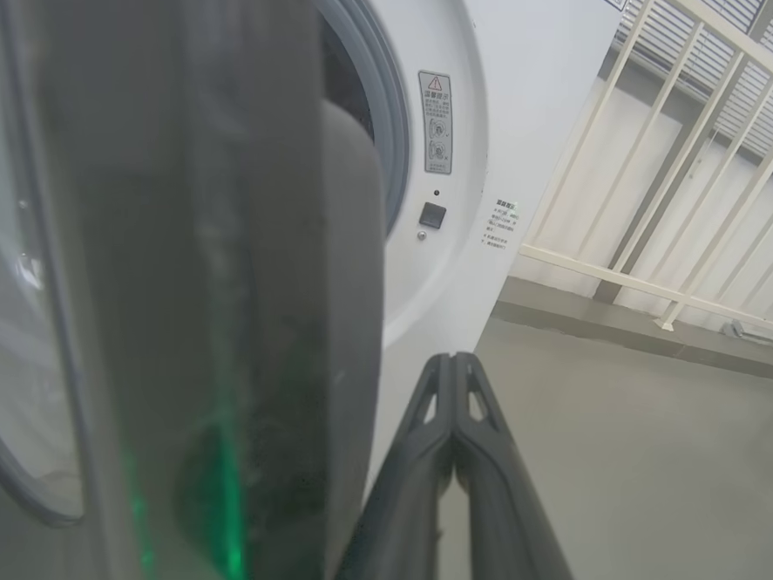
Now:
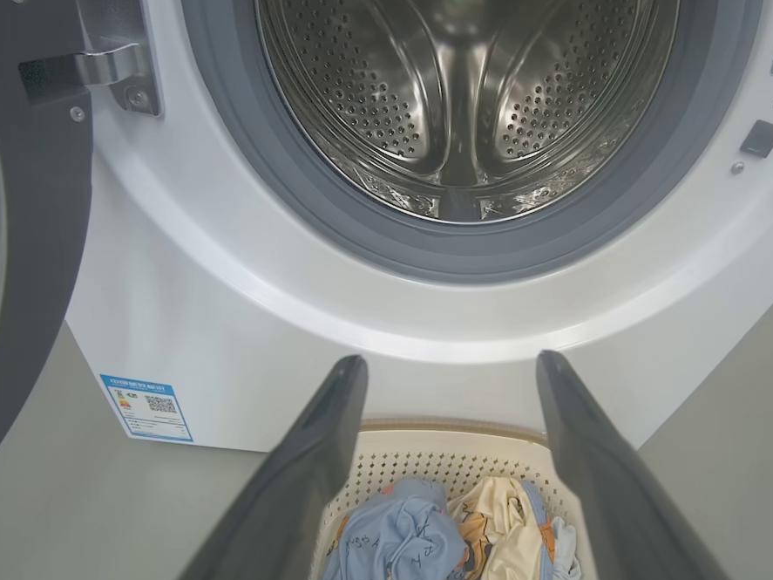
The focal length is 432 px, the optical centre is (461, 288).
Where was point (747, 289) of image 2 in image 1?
[455, 327]
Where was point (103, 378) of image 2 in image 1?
out of view
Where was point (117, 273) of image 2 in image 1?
out of view
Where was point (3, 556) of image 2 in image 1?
out of view
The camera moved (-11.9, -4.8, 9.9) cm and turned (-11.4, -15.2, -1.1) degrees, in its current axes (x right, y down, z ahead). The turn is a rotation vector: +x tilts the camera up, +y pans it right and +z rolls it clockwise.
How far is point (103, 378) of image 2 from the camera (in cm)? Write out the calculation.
Match in image 1: out of view, so can't triangulate
Depth ≈ 39.1 cm
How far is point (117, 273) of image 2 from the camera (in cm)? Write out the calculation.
Match in image 1: out of view, so can't triangulate
Depth ≈ 31.3 cm
